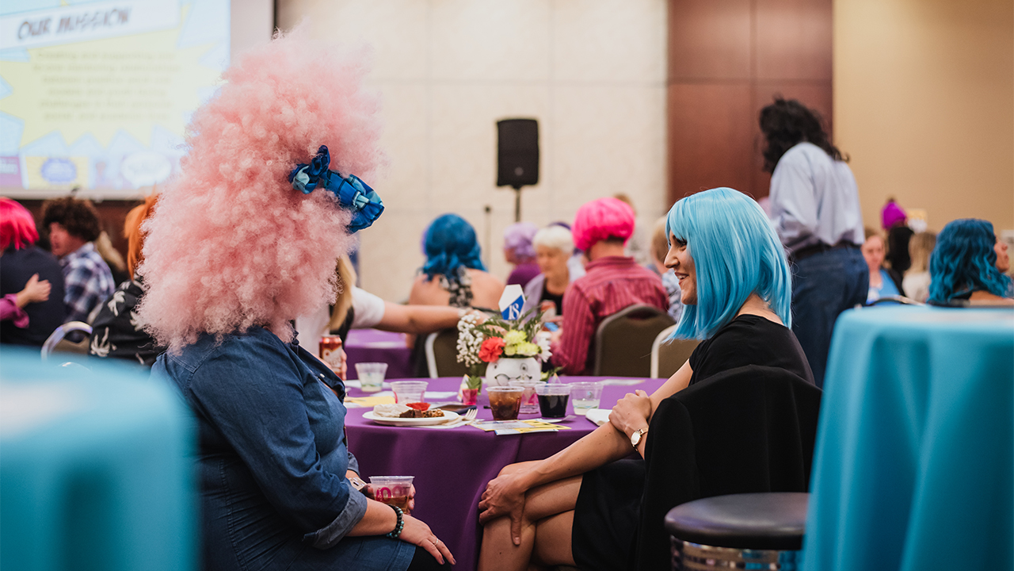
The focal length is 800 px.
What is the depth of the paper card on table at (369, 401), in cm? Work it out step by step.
Endpoints: (344, 402), (395, 400)
Actual size ≈ 16.2 cm
Size in pixels = √((395 − 344)² + (402 − 400)²) = 51 px
Distance from the camera = focal length × actual size / size in pixels = 800 × 16.2 / 51 = 254.1 cm
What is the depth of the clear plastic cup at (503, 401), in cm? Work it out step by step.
Endpoints: (487, 389), (524, 389)
Actual size ≈ 10.2 cm
Size in pixels = 524 − 487 = 37 px
Distance from the camera = focal length × actual size / size in pixels = 800 × 10.2 / 37 = 220.5 cm
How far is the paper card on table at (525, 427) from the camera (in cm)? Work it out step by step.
Endpoints: (480, 429), (569, 427)
Actual size ≈ 23.7 cm
Size in pixels = √((569 − 480)² + (429 − 427)²) = 89 px
Distance from the camera = focal length × actual size / size in pixels = 800 × 23.7 / 89 = 213.0 cm
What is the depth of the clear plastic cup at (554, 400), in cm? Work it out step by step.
Endpoints: (534, 386), (570, 386)
Actual size ≈ 10.1 cm
Size in pixels = 570 − 534 = 36 px
Distance from the camera = focal length × actual size / size in pixels = 800 × 10.1 / 36 = 224.4 cm
